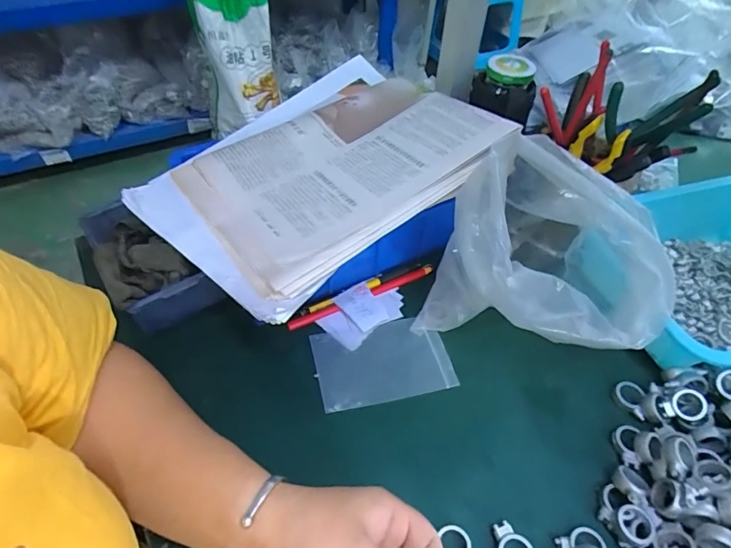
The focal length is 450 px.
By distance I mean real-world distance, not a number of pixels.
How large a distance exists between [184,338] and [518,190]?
343 mm

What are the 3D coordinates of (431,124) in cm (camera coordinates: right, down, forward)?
(6.7, -15.1, 45.4)

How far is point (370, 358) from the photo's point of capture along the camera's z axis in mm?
420

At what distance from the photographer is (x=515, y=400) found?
0.401m

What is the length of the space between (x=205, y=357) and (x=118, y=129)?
2089 mm

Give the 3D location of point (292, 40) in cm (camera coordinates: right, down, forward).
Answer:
(-35.6, -114.5, 219.2)

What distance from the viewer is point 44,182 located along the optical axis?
2032mm

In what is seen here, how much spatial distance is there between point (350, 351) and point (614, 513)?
24.4 cm

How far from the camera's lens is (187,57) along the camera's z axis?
7.113 feet

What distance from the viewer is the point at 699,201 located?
1.631 feet

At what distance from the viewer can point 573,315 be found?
0.337 meters

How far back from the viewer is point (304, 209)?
0.399 m

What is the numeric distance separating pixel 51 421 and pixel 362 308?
268 millimetres

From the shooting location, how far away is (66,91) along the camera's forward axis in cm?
204.8

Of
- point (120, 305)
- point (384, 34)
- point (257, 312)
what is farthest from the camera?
point (384, 34)

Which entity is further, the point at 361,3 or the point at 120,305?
the point at 361,3

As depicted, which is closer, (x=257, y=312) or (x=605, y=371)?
(x=257, y=312)

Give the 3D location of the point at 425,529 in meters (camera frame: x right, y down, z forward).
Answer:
(0.037, 0.155, 0.270)

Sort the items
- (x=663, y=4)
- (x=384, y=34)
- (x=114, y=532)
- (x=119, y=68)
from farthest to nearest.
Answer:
(x=119, y=68), (x=384, y=34), (x=663, y=4), (x=114, y=532)

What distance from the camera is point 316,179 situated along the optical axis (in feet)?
1.398

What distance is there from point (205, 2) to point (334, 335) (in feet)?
7.647

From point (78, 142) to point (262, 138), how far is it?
1907mm

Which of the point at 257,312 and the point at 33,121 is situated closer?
the point at 257,312
